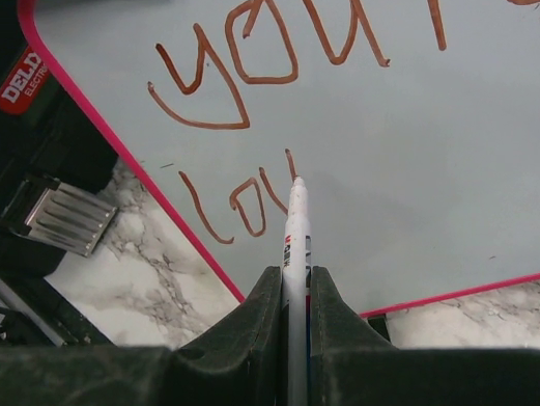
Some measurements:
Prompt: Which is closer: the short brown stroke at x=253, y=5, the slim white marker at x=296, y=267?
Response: The slim white marker.

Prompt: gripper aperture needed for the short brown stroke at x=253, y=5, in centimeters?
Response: ~2.7 centimeters.

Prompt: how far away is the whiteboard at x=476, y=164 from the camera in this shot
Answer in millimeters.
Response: ~230 millimeters.

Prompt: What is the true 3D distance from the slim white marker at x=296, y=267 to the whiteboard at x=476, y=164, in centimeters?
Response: ~14.2 centimeters.

